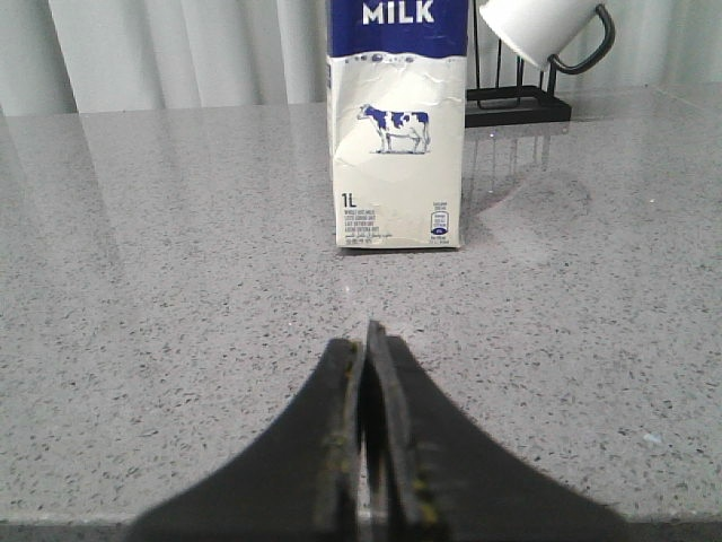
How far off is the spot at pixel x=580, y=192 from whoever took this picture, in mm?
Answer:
around 404 mm
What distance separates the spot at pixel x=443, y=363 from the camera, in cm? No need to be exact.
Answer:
around 24 cm
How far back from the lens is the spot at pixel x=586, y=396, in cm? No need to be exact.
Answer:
around 22 cm
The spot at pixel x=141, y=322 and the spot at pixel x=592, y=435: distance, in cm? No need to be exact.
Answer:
around 21 cm
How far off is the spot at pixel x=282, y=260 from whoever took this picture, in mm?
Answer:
around 333 mm
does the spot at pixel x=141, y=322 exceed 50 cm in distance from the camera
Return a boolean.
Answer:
false
